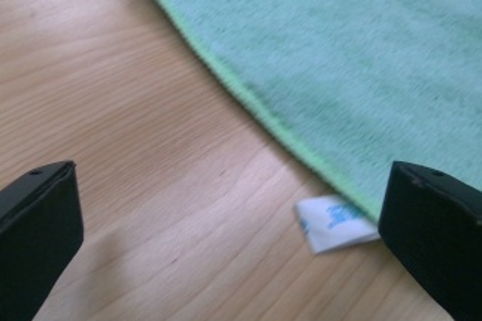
which of the green microfibre cloth @ (382, 81) and the small white tag @ (336, 224) does the camera see from farther away In this photo, of the green microfibre cloth @ (382, 81) and the small white tag @ (336, 224), the more distant one is the green microfibre cloth.
Let's figure out how wide the small white tag @ (336, 224) is. In reality, the small white tag @ (336, 224) is 1.0 in wide.
